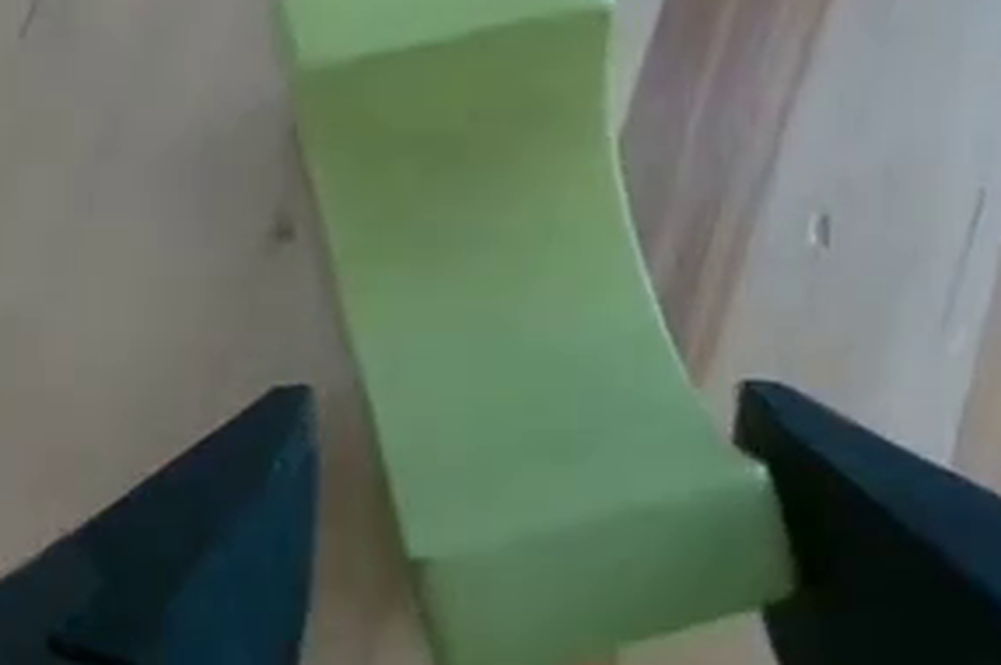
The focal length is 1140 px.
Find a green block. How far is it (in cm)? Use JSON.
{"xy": [593, 526], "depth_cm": 8.9}
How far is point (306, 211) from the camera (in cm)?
12.1
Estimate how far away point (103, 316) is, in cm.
11.8
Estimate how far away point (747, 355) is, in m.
0.120
